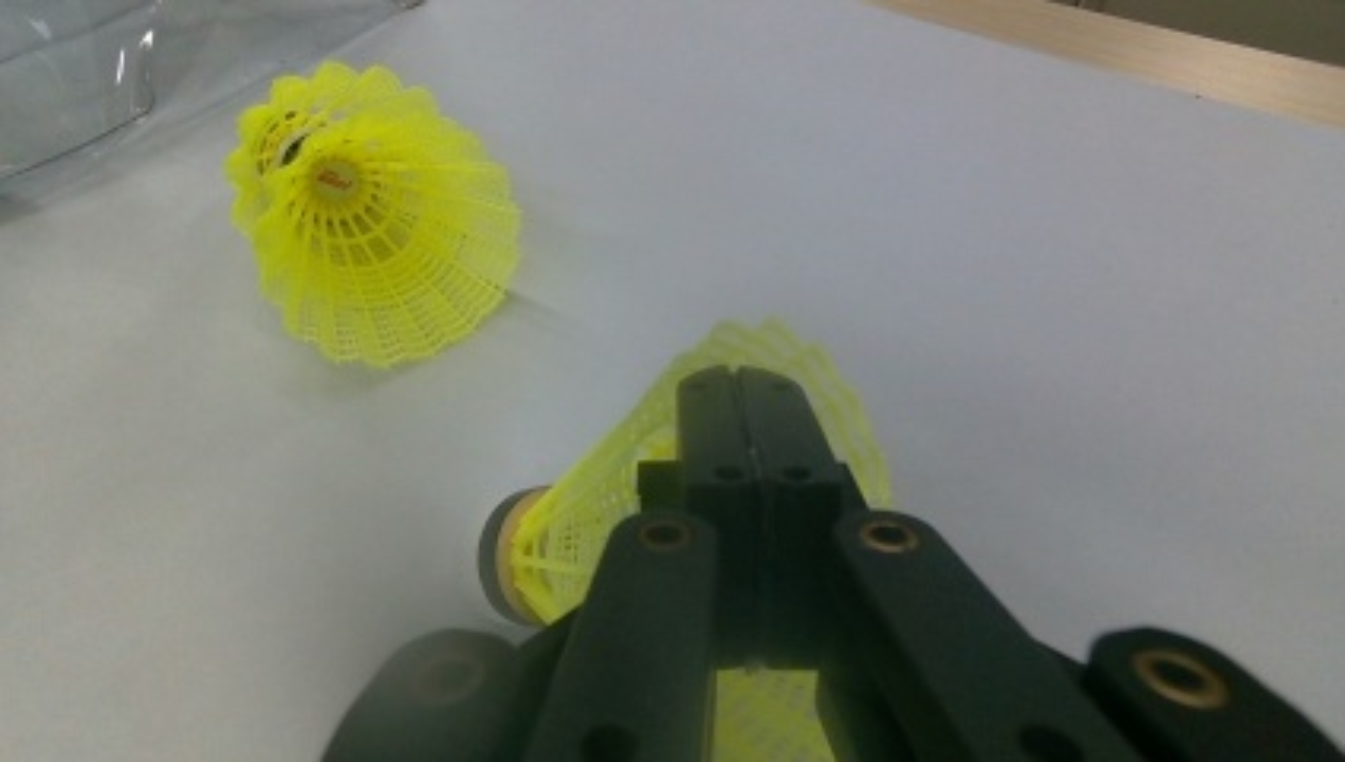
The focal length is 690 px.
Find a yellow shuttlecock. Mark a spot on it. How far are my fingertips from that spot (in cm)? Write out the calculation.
Where the fingertips would meet: at (725, 420), depth ≈ 11.2 cm
Yellow shuttlecock: at (375, 214), depth ≈ 20.7 cm
Forward = object depth − fingertip depth = 20.7 − 11.2 = 9.5 cm
Right of the fingertips ≈ -9.8 cm
Down from the fingertips ≈ -5.6 cm
Total distance = √(forward² + right² + down²) = √(9.5² + (-9.8)² + (-5.6)²) = 14.8 cm
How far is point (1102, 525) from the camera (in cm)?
15.7
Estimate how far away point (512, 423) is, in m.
0.176
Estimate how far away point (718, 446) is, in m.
0.091
